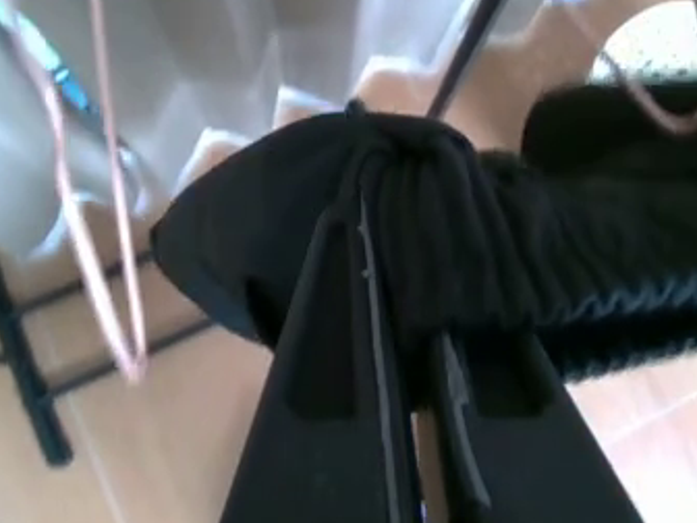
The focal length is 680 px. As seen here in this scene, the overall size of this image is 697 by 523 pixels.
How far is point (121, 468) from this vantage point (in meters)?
1.21

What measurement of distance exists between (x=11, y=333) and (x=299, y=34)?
2.412 feet

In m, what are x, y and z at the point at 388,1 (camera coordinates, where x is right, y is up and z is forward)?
(0.069, 0.448, 1.150)

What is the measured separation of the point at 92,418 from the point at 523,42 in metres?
1.13

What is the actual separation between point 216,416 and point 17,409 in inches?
14.09

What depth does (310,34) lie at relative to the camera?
1070mm

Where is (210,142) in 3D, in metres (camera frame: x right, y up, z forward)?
(-0.268, 0.232, 1.301)

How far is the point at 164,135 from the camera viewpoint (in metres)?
1.09

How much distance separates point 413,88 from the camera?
1.37 metres

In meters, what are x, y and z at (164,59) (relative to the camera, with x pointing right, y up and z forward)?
(-0.259, 0.285, 0.938)

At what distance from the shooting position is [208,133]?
127.7 cm

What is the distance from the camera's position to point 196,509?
120.5 centimetres

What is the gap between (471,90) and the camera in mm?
1383

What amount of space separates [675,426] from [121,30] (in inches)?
46.40

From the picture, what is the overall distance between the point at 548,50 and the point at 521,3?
164 millimetres

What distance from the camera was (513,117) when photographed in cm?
138.1

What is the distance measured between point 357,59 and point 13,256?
731 mm

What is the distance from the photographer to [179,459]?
3.994 feet
